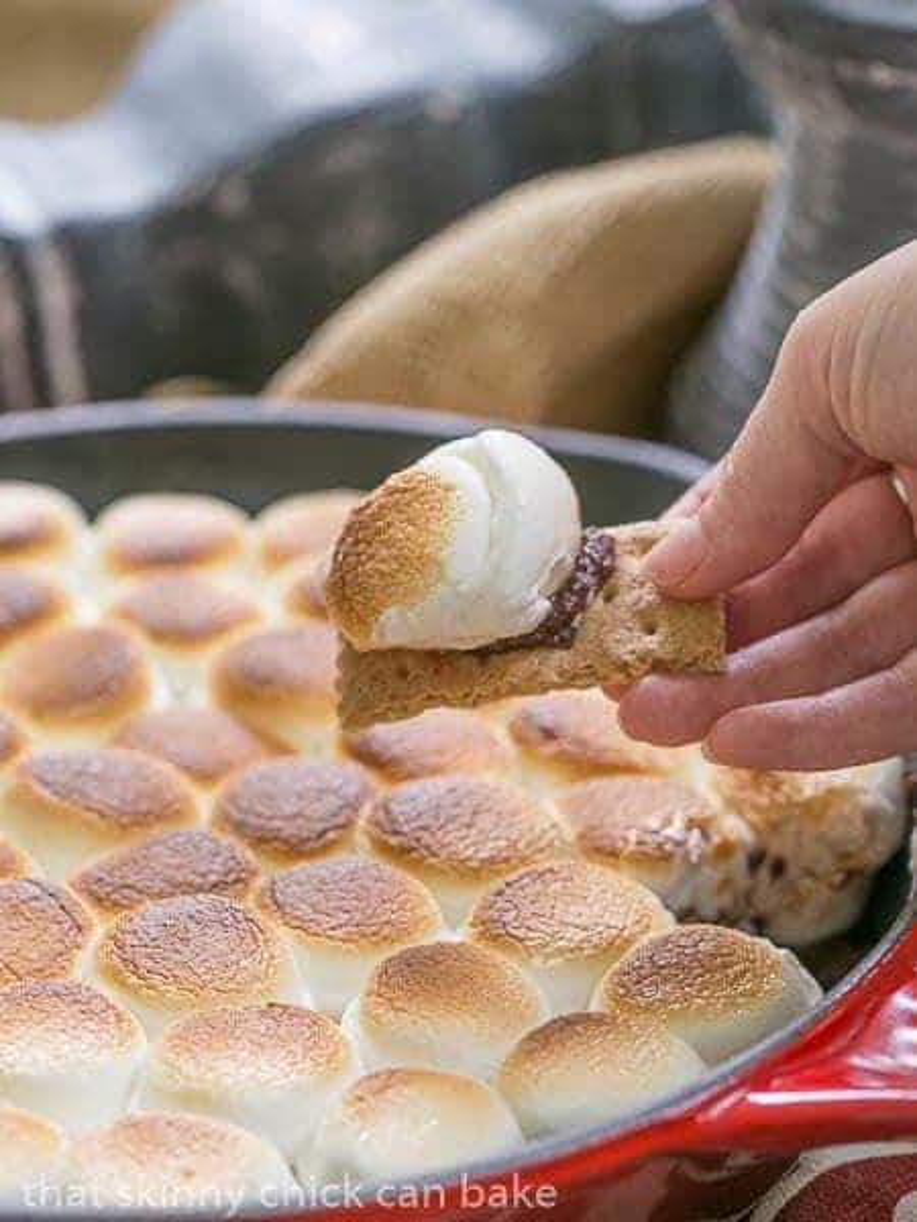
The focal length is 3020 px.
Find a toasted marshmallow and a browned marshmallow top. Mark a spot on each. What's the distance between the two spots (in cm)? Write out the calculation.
Toasted marshmallow: pixel (457, 548), depth ~ 47.0 cm
Browned marshmallow top: pixel (565, 913), depth ~ 48.1 cm
Offset across the image ~ 6.0 cm
Depth offset = 48.1 - 47.0 = 1.1 cm
Total distance = sqrt(offset across the image**2 + depth offset**2) = sqrt(6.0**2 + 1.1**2) = 6.1 cm
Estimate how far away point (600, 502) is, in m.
0.623
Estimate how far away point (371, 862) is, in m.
0.493
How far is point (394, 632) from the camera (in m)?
0.475
